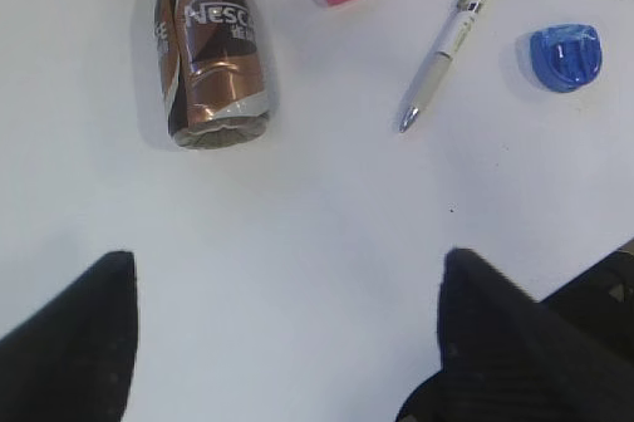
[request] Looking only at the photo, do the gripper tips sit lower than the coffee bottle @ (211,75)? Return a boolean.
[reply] true
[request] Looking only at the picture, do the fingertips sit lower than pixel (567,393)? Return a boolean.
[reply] false
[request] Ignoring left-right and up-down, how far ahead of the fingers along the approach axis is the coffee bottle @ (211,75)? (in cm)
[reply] 21.7 cm
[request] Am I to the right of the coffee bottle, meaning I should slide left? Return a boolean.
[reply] true
